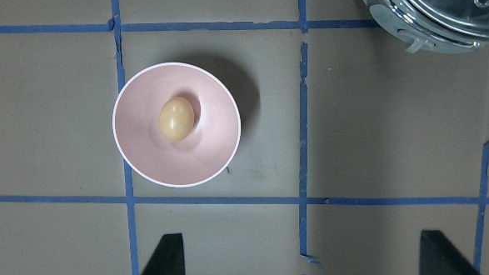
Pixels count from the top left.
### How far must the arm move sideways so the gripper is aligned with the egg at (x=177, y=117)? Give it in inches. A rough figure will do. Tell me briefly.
That's 5 inches left.

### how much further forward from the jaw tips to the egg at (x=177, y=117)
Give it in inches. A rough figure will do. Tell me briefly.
Still 12 inches.

